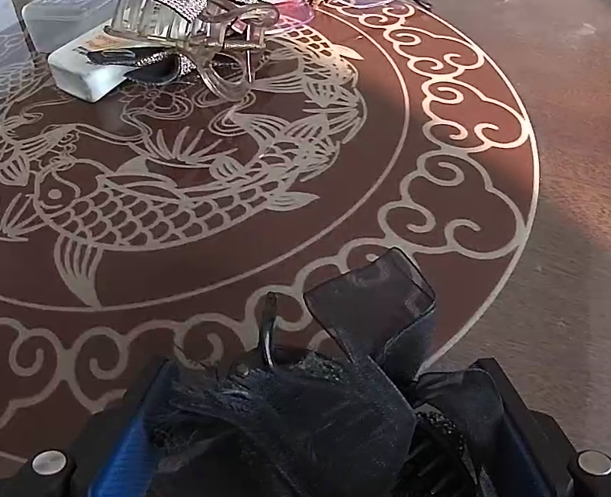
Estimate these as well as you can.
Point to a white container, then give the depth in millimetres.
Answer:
55,15, 221 mm
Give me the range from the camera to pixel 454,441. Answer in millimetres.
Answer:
Its depth is about 97 mm.
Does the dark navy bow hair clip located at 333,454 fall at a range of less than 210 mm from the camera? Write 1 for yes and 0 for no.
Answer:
1
